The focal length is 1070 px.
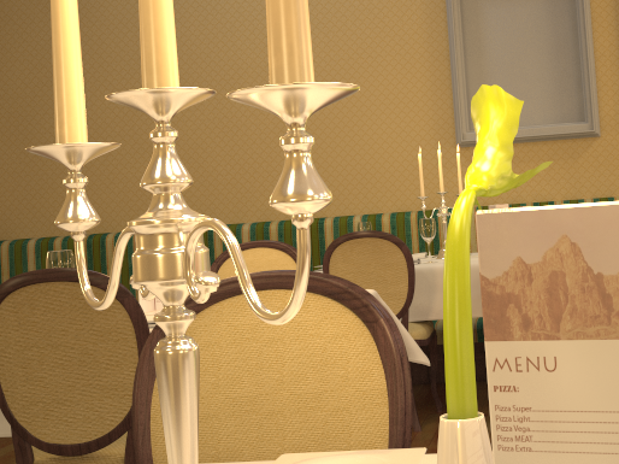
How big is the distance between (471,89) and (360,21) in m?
0.89

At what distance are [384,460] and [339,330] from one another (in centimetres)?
55

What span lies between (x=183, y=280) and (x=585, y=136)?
6.52m

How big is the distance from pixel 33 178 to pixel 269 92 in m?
7.49

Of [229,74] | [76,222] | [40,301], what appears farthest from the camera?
[229,74]

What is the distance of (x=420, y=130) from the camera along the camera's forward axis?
23.4ft

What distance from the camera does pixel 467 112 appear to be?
7087 millimetres

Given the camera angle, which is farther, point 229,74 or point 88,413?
point 229,74

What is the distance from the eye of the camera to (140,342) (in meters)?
2.74

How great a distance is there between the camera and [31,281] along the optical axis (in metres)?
2.73

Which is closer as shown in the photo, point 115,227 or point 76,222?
point 76,222

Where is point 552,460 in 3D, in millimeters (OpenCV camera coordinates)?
(141, 133, 620)

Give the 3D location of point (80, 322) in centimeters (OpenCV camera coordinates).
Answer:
(-57, 22, 276)

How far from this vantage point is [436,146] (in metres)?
7.12

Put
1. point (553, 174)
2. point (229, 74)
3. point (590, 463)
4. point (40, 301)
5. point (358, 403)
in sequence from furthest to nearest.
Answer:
point (229, 74), point (553, 174), point (40, 301), point (358, 403), point (590, 463)

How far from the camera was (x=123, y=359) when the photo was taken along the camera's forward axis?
2.76m

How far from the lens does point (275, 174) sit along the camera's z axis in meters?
7.38

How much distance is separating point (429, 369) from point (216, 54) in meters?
2.69

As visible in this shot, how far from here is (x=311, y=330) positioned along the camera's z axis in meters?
1.67

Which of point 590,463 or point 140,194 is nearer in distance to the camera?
point 590,463

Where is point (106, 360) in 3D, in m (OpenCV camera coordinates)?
(-0.50, 0.32, 2.77)

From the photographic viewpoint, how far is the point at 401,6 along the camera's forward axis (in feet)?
23.5

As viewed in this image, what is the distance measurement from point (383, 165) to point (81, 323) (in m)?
4.62
